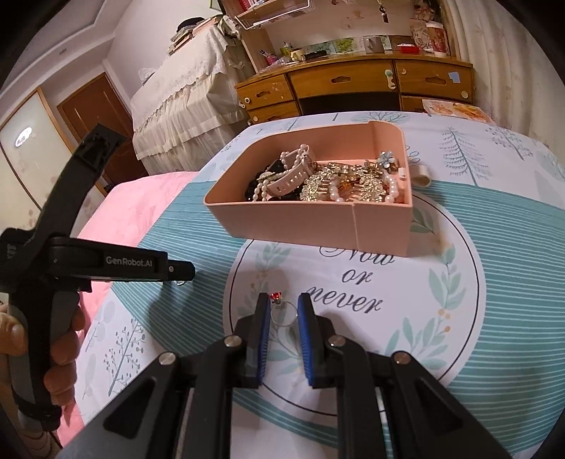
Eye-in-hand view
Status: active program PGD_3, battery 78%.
Question: I'd like the distance from the camera to the red stone at pixel (282, 311). I need it in m. Answer in JSON.
Answer: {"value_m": 0.147}

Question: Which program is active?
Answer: The active program is PGD_3.

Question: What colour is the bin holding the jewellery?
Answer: Pinkish-peach

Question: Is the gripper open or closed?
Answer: The gripper is slightly open.

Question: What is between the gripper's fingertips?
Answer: It is a small ring with a red stone.

